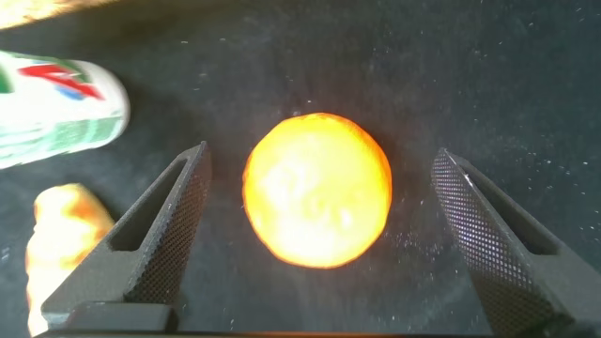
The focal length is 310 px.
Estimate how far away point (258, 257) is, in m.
0.206
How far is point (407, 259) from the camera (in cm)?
19.6
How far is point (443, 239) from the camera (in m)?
0.190
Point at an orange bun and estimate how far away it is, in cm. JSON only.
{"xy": [317, 191], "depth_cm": 11.9}
